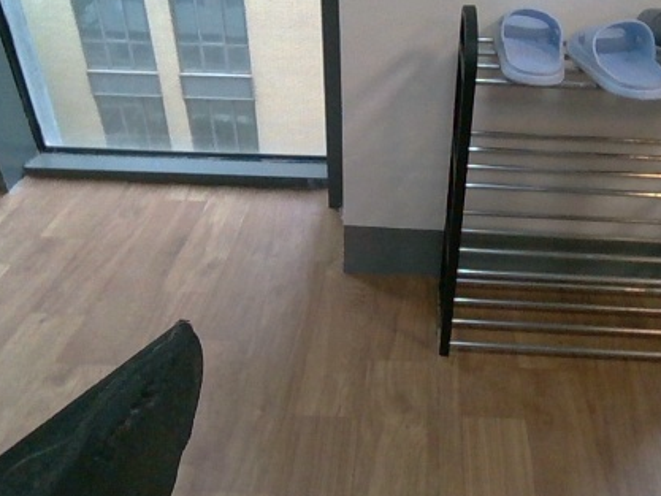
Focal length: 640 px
Before the grasp: does the light blue slipper at (615, 53) fit within a 20 centimeters grip aperture? Reply YES or NO.
YES.
How far apart are the light blue slipper at (615, 53) and the black-framed rack at (658, 282) in real space, point to point in cm? Just the number.
50.9
Of the two, the black-framed rack and the light blue slipper at (615, 53), which one is farther back?
black-framed rack
